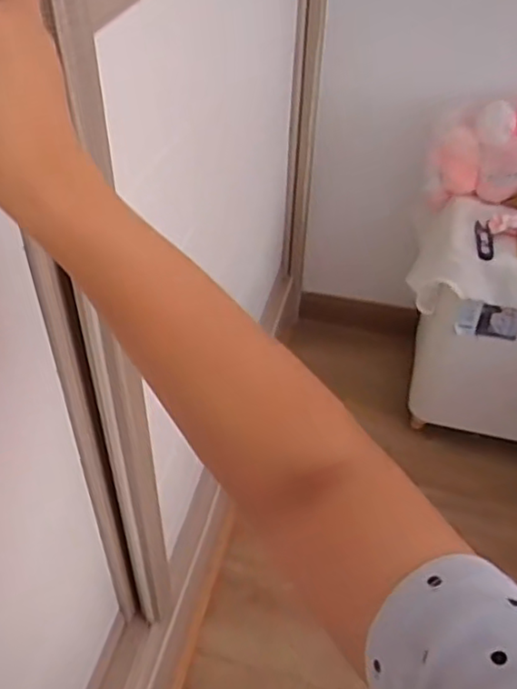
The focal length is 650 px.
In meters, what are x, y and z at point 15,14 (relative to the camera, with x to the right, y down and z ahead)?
(-0.110, -0.149, 0.287)

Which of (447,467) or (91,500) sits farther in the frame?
(447,467)

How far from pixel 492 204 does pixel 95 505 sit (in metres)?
0.833

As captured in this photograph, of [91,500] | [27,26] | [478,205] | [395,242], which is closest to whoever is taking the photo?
[27,26]

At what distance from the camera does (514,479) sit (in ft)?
4.195

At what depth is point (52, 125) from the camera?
0.296m

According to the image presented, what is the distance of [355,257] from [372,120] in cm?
39.3

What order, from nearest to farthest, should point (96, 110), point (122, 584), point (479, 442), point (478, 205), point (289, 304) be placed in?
point (96, 110)
point (122, 584)
point (478, 205)
point (479, 442)
point (289, 304)

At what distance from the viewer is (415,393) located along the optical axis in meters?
1.266

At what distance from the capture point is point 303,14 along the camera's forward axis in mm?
1083

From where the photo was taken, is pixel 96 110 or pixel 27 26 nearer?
pixel 27 26

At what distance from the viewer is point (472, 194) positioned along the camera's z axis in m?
1.131

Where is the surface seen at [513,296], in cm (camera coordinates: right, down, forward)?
(39.5, -7.5, 103.9)

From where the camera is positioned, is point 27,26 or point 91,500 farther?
point 91,500

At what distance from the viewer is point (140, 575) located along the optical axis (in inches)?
31.44

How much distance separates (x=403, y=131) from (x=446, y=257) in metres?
0.793

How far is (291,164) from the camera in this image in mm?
1263

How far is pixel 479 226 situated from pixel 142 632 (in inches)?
31.41

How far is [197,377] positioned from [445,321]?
2.863ft

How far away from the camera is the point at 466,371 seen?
45.89 inches

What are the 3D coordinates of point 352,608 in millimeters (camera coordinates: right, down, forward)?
(42, 121, 300)

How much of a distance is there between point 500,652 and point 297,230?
47.41 inches

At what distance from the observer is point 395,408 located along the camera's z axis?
4.327 feet
